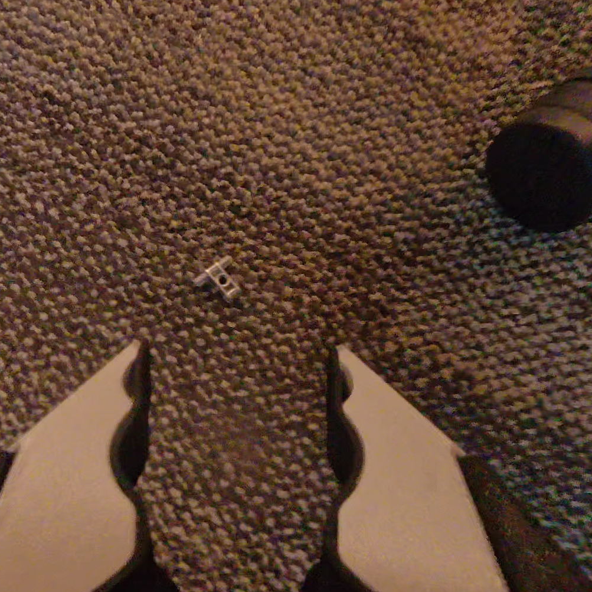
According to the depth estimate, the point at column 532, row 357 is 10.5 inches from the camera.
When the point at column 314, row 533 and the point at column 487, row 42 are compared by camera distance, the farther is the point at column 487, row 42.
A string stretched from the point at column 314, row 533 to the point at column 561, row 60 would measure 11.9 inches.
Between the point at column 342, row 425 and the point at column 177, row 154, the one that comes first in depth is the point at column 342, row 425.
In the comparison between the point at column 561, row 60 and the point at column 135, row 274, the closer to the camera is the point at column 135, row 274.
